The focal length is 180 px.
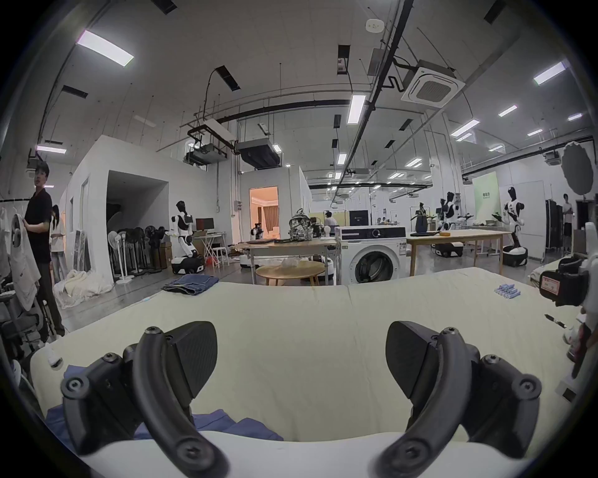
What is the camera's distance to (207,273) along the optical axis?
333.5 centimetres

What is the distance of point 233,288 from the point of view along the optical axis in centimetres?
91.4

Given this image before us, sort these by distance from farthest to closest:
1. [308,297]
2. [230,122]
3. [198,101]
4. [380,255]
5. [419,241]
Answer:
1. [230,122]
2. [198,101]
3. [380,255]
4. [419,241]
5. [308,297]

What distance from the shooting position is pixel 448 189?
4.815 metres

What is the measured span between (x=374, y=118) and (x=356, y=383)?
8169 mm

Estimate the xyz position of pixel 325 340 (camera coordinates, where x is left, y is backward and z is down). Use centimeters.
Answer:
(-7.7, -45.6, 29.3)

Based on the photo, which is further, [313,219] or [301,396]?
[313,219]

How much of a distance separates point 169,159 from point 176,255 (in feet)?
8.981

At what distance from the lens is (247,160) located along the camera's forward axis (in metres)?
5.384

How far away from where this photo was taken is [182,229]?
3.206 metres

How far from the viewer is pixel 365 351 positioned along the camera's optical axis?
0.385 meters

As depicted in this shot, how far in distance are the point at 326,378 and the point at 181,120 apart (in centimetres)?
752.3

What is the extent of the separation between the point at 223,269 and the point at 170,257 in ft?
5.612

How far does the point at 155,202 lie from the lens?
397.6cm

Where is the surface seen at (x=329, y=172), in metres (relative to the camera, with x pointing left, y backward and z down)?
(-1.568, -8.555, -3.419)

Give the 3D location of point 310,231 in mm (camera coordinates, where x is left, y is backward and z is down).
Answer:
(-115, -1725, -83)

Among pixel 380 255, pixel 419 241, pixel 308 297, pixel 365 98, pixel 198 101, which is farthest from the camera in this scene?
pixel 198 101

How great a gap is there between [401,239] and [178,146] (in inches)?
272.90

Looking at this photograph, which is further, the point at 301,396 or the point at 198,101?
the point at 198,101

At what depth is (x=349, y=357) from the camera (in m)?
0.375

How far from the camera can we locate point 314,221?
9.538ft

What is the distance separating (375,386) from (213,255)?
455.4cm

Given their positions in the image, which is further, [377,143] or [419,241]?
[377,143]
